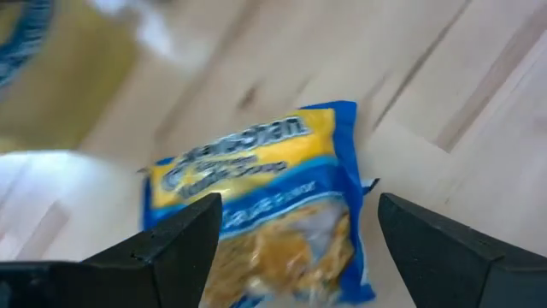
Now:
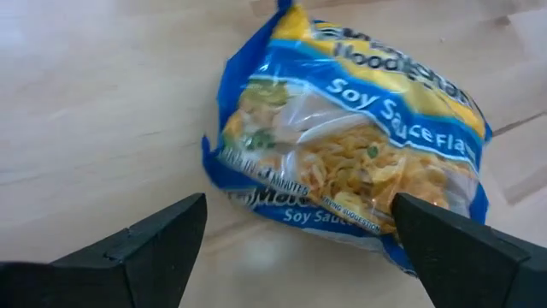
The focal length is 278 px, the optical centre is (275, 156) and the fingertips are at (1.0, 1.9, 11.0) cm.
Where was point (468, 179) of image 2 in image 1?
[311, 216]
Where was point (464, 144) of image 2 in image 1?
[296, 187]
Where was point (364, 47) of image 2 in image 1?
[193, 177]
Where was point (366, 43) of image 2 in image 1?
[194, 170]
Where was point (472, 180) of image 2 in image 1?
[319, 211]
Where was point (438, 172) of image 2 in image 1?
[284, 230]
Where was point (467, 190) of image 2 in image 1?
[314, 225]
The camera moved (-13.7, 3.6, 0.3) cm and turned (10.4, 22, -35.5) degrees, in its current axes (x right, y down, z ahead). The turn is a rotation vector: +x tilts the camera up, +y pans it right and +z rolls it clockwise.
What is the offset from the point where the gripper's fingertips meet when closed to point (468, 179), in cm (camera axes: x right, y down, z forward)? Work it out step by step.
In image 1: (311, 216)
Lens distortion: small
With the camera's turn undone = (311, 216) rotated by (-10.4, -22, 35.5) degrees = (144, 250)
Shift in x = 144 − 468 = -324 px
Pixels from centre = 144 − 275 = -131 px
Depth = (focal length × move right − pixels from centre × move ahead) ÷ shift = (278 × (-13.7) − (-131) × 0.3) ÷ (-324) = (-3808.6 − (-39.3)) ÷ (-324) = -3769.3 ÷ (-324) = 11.6 cm
Right of the camera ≈ 8.2 cm
Down from the camera ≈ 1.0 cm
Offset = (right, down, depth) − fingertips = (8.2, 1.0, 11.6) − (1.0, 1.9, 11.0) = (7.2, -0.9, 0.6) cm
Between the fingers? no
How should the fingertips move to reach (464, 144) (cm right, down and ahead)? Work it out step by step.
In image 1: (296, 187)
Lens distortion: small
With the camera's turn undone = (296, 187) rotated by (-10.4, -22, 35.5) degrees = (151, 213)
Shift in x = 151 − 464 = -313 px
Pixels from centre = 151 − 275 = -124 px
Depth = (focal length × move right − pixels from centre × move ahead) ÷ shift = (278 × (-13.7) − (-124) × 0.3) ÷ (-313) = (-3808.6 − (-37.2)) ÷ (-313) = -3771.4 ÷ (-313) = 12.0 cm
Right of the camera = (x − centre x) × depth ÷ focal length = (464 − 275) × 12.0 ÷ 278 = 8.2 cm
Down from the camera = (y − centre y) × depth ÷ focal length = (144 − 156) × 12.0 ÷ 278 = -0.5 cm
Offset = (right, down, depth) − fingertips = (8.2, -0.5, 12.0) − (1.0, 1.9, 11.0) = (7.2, -2.4, 1.0) cm
Between the fingers? no
